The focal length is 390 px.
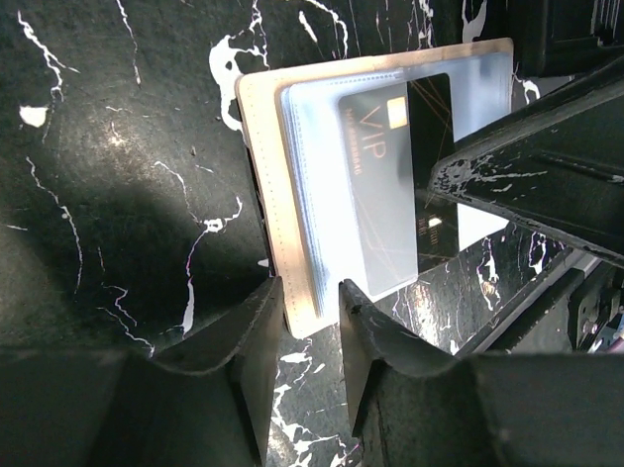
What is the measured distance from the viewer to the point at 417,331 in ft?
0.703

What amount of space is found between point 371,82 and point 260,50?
0.045 metres

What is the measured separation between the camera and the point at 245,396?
6.9 centimetres

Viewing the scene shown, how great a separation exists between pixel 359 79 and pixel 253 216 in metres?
0.065

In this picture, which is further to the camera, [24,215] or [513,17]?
[513,17]

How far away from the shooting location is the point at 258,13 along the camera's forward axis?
0.126m

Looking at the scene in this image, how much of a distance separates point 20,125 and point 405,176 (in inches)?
5.19

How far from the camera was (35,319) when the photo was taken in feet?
0.353

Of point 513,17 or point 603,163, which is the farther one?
point 513,17

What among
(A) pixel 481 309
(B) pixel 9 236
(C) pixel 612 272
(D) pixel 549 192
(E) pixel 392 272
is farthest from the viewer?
(C) pixel 612 272

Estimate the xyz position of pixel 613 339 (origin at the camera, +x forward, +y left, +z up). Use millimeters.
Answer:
(393, -312, -110)

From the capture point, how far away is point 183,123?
0.120m

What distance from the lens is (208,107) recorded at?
12.3 cm

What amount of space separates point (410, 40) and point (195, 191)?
0.114 metres

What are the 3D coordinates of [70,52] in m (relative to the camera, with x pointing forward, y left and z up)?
(0.100, 0.063, 0.047)

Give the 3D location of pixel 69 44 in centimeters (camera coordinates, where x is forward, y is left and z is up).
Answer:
(10.0, 6.3, 4.9)

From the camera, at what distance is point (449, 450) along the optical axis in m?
0.039

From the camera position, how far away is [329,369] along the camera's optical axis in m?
0.180

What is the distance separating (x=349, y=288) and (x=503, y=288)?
7.06 inches

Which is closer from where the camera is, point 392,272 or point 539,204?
point 539,204

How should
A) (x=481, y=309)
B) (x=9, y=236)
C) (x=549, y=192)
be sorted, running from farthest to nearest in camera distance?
(x=481, y=309) → (x=549, y=192) → (x=9, y=236)

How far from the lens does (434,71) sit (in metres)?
0.165
